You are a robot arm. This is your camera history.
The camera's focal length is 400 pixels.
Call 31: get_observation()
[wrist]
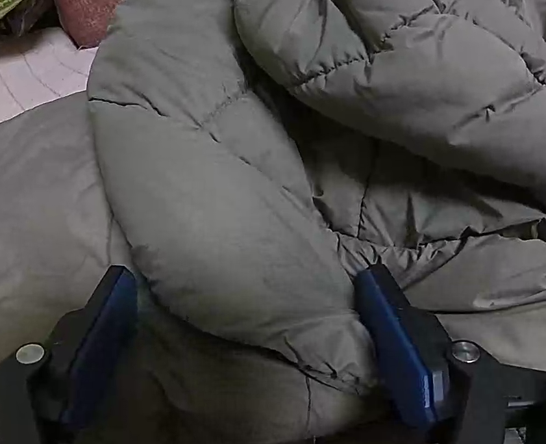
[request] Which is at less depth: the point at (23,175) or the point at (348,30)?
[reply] point at (348,30)
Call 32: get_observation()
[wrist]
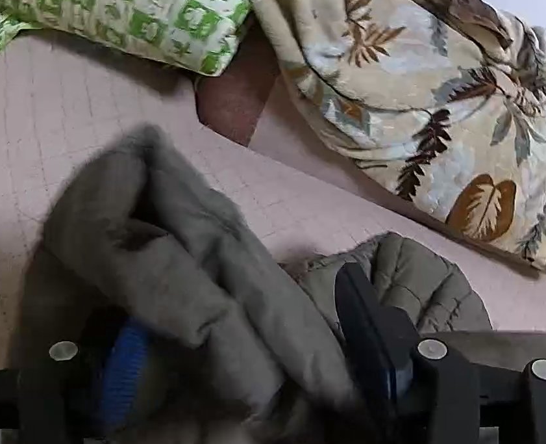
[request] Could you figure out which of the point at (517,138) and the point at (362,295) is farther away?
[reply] point at (517,138)
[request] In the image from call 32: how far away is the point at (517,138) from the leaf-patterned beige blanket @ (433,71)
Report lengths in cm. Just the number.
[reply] 20
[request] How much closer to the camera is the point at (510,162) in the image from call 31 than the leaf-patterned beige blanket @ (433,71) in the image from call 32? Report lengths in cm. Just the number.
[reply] 42
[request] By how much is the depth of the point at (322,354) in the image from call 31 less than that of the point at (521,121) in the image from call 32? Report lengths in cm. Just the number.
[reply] 48
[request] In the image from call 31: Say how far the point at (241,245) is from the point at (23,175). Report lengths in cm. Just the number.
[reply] 11
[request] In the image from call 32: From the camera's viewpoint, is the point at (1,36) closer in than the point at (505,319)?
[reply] Yes
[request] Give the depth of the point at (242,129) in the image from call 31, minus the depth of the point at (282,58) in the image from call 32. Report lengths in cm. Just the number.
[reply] -32
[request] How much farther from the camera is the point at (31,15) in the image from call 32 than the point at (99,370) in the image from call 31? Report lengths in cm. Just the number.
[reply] 32
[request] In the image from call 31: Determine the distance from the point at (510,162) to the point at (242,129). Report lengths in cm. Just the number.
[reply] 8
